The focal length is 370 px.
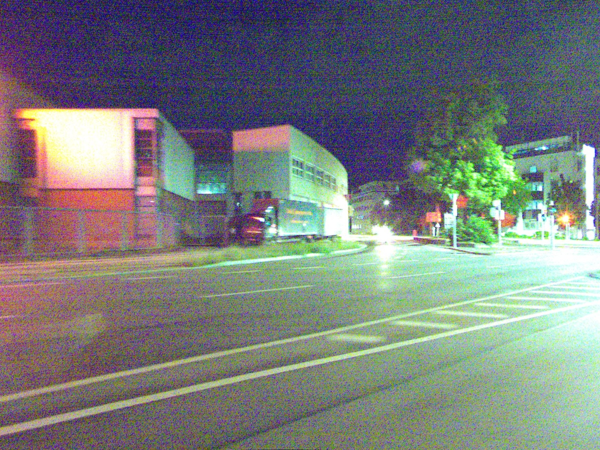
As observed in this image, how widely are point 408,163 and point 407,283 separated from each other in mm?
30228

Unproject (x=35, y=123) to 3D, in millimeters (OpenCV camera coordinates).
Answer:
(-18586, -6822, 25340)

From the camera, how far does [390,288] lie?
8.97 m

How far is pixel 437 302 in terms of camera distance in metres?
7.43

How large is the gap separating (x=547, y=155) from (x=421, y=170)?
55.1m

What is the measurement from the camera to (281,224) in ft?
97.5

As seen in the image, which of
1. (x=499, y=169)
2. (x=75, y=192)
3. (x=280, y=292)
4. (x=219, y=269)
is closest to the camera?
(x=280, y=292)

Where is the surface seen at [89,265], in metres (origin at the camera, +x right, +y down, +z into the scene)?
(-7.65, 1.40, 13.11)

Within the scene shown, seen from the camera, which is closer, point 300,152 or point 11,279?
point 11,279

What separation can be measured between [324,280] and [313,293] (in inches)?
73.5

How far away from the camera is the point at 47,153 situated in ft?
82.8

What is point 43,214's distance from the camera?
25.2 meters

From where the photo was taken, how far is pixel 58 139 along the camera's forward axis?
2538 cm

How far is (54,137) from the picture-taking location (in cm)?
2535

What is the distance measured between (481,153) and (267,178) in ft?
65.4

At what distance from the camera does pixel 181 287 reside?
8615 mm

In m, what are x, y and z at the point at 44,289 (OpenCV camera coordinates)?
(-5.61, 1.36, 7.91)

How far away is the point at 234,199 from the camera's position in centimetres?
4661

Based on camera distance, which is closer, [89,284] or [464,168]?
[89,284]

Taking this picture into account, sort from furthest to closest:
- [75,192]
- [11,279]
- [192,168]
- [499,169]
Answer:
[192,168]
[499,169]
[75,192]
[11,279]

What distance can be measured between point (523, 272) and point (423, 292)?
6146 millimetres

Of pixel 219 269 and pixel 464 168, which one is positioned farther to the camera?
pixel 464 168

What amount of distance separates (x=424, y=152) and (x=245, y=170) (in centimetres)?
1819
